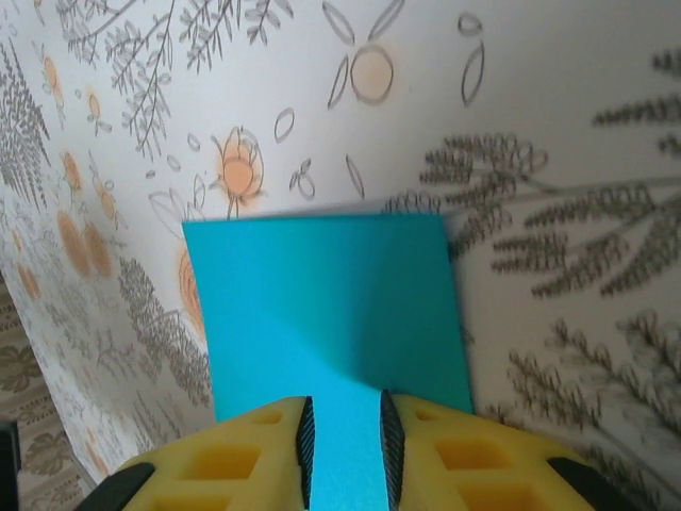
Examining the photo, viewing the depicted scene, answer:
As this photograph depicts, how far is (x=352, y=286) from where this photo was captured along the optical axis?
9.0 cm

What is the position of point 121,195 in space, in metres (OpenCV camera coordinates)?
(-0.089, -0.024, 0.165)

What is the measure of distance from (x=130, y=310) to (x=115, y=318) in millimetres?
30

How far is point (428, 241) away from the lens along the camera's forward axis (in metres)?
0.074

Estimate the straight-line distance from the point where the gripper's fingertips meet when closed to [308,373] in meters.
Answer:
0.022

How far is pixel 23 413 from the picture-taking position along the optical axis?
22.46 inches

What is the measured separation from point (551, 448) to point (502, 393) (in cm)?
1.1

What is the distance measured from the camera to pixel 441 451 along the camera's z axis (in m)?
0.070

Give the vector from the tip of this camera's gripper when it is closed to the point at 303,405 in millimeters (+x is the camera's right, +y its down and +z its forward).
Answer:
(-9, -5, -10)

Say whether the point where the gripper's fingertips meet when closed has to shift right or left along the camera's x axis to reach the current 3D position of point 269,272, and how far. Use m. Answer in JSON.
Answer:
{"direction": "left", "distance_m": 0.021}

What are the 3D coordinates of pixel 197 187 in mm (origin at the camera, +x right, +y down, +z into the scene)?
(-43, -20, 123)

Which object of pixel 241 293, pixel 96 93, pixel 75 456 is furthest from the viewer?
pixel 75 456

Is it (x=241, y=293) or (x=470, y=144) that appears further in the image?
(x=241, y=293)

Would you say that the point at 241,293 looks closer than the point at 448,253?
No

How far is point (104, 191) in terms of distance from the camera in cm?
17.6

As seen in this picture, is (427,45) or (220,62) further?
(220,62)

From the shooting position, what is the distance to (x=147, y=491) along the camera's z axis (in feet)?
0.185

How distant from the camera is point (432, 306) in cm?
7.7

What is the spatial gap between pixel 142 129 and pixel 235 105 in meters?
0.054

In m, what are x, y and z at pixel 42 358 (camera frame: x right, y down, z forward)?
(-0.358, 0.122, 0.487)

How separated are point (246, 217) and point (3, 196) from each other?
33.9 centimetres

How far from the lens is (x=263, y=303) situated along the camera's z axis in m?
0.117

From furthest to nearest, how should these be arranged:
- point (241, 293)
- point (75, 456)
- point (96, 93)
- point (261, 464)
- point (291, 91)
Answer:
point (75, 456) → point (96, 93) → point (241, 293) → point (291, 91) → point (261, 464)

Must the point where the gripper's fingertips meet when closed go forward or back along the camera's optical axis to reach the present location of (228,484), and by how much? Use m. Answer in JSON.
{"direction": "back", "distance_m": 0.035}

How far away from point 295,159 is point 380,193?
0.077 feet

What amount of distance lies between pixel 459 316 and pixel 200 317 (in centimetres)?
10.4

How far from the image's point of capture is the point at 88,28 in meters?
0.139
